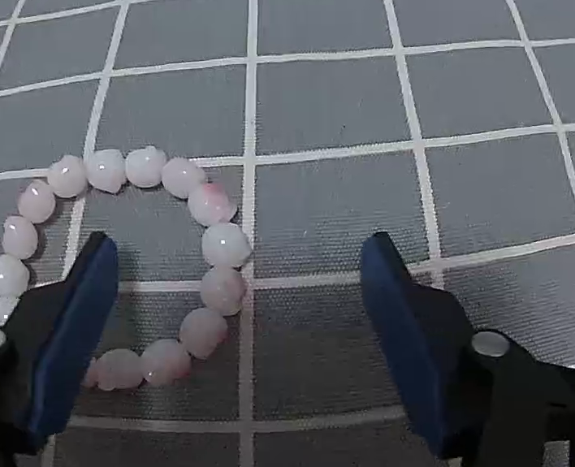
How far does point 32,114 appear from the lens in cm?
14.9

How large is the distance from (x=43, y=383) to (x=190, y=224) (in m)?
0.070

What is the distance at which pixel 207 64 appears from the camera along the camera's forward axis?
6.15 inches

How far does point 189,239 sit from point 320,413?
5.7 cm

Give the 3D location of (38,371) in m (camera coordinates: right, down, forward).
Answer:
(-0.039, 0.024, 0.072)

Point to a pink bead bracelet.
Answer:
(127,265)

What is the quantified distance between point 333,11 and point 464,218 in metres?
0.087

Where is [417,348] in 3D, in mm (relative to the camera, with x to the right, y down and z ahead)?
(23, 21, 85)

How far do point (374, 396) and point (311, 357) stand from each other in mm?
19

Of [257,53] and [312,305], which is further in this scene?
[257,53]

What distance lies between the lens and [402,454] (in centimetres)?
11.2

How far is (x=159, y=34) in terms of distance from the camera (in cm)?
16.2

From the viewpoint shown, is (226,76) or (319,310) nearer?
(319,310)

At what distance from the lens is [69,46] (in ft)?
0.528

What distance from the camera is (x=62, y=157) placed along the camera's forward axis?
0.135 meters

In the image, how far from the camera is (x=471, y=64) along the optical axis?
154mm

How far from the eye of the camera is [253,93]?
5.97 inches
